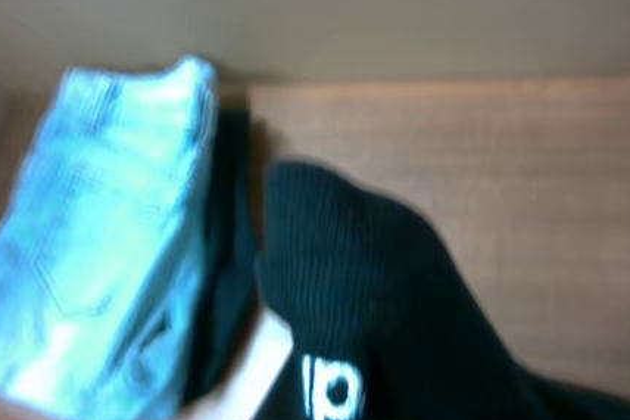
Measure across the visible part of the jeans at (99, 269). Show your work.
Physical size: about 33.5 cm
Edges: (29, 406), (206, 63)
Apparent size = sqrt((206 - 29)^2 + (406 - 63)^2) = 386 px
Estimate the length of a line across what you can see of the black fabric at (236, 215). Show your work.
Physical size: about 24.5 cm
Edges: (215, 385), (249, 115)
Apparent size = sqrt((249 - 215)^2 + (385 - 115)^2) = 272 px
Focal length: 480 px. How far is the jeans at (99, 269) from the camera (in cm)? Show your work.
Distance = focal length * physical size / apparent size = 480 * 33.5 / 386 = 41.7 cm
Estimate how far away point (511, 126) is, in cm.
40.8
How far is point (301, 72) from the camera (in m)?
0.47
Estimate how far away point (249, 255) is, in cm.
40.7
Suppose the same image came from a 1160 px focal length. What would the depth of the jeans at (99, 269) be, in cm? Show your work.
Distance = focal length * physical size / apparent size = 1160 * 33.5 / 386 = 100.7 cm
